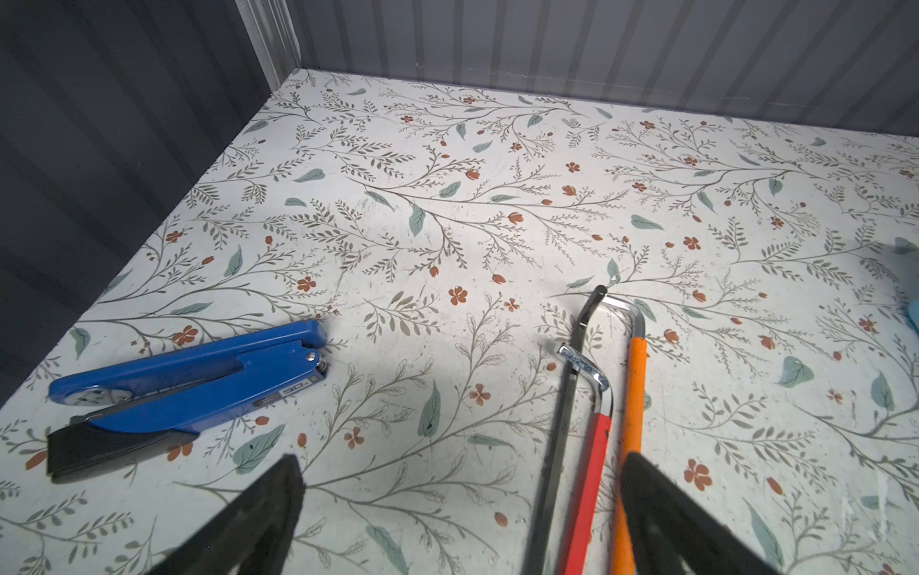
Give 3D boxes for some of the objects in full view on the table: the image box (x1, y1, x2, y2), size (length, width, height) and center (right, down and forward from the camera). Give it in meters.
1. blue stapler: [47, 321, 326, 483]; [0.151, 0.052, 0.034]; [-0.162, 0.065, 0.206] m

